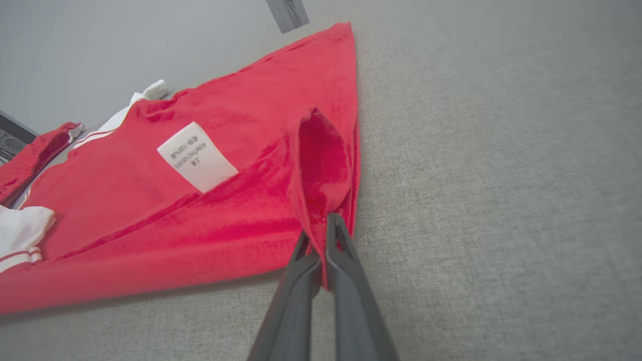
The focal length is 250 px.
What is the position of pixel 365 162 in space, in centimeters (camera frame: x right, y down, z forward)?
(2.5, -2.2, 14.0)

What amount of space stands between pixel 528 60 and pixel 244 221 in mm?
182

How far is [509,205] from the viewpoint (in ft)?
0.34

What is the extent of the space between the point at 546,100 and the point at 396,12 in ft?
0.53

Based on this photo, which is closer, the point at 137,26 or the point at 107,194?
the point at 107,194

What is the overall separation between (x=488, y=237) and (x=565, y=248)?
0.03 metres

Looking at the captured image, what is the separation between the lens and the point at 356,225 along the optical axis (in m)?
0.12

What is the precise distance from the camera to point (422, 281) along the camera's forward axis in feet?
0.33

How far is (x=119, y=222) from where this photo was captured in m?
0.18

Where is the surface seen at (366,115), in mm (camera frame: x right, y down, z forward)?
(29, -55, 158)

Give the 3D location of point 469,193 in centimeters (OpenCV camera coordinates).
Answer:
(6.8, -0.4, 11.2)

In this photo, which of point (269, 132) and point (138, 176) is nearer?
point (269, 132)

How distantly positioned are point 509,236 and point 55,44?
3.125ft

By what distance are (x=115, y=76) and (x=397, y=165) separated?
0.84 metres

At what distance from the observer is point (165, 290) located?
14.3 centimetres

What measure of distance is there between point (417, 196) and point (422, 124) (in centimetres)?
4.7

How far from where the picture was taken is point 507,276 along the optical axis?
94mm

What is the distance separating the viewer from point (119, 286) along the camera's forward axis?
5.68 inches

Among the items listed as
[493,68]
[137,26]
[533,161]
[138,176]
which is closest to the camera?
[533,161]

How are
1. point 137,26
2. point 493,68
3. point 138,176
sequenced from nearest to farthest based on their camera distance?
point 493,68
point 138,176
point 137,26

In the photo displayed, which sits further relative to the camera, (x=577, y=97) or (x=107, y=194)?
(x=107, y=194)

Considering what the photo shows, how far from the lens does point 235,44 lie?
58.2cm

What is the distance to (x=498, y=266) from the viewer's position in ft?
0.32
